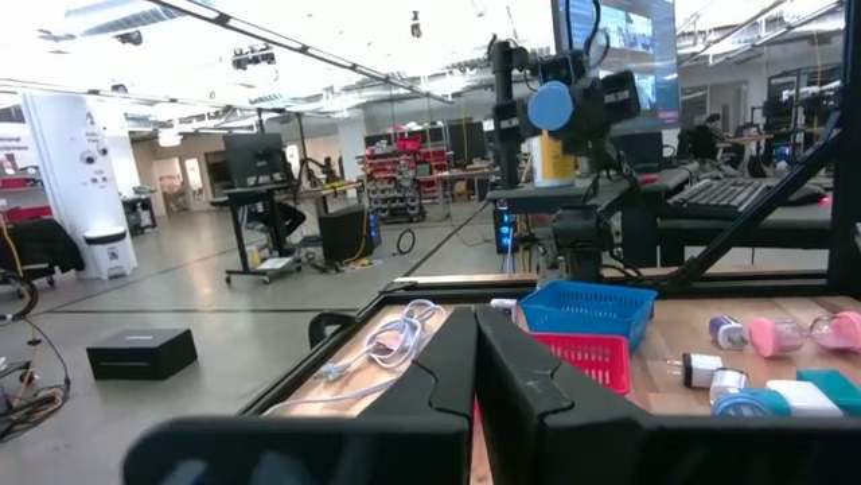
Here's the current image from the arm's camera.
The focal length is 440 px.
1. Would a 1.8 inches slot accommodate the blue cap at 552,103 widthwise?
No
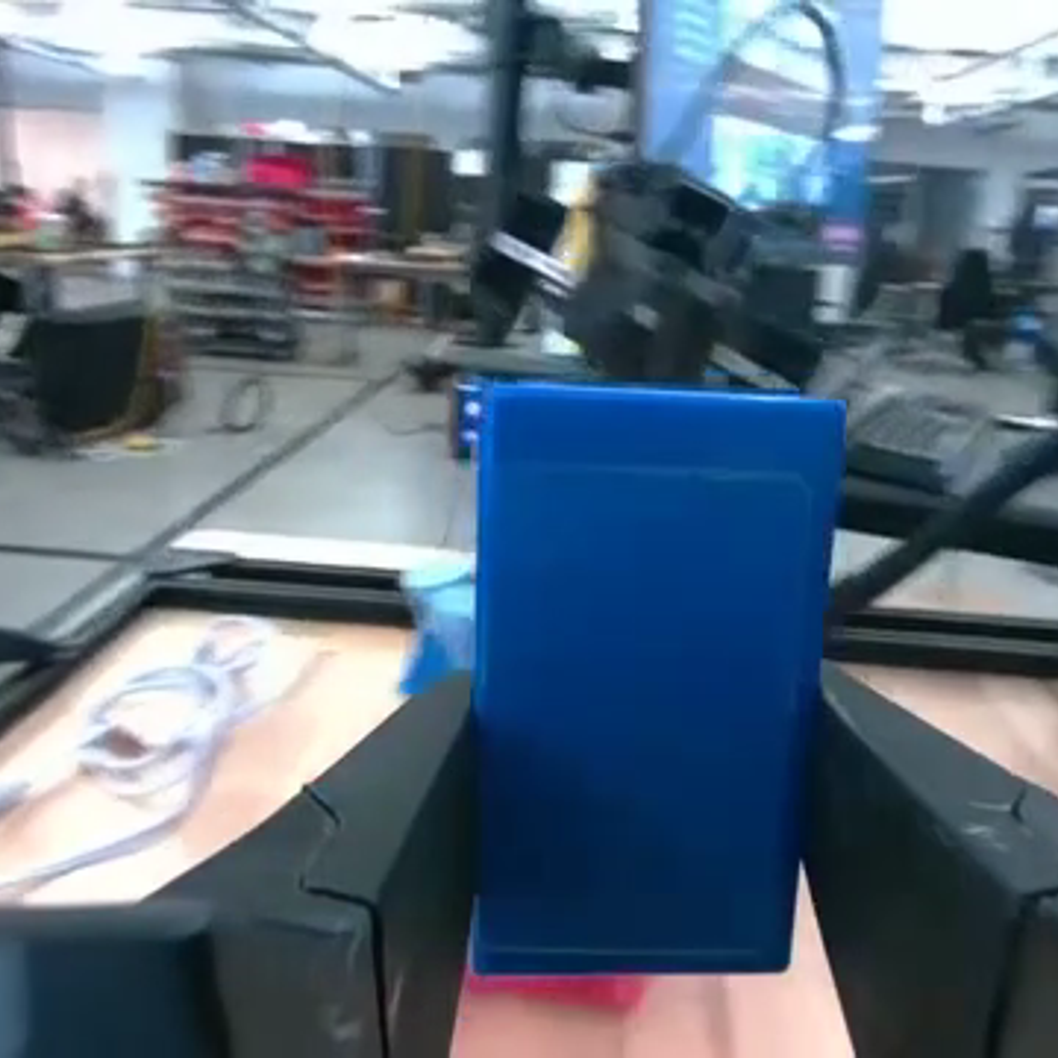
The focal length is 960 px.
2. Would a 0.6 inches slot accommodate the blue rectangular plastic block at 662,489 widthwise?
No
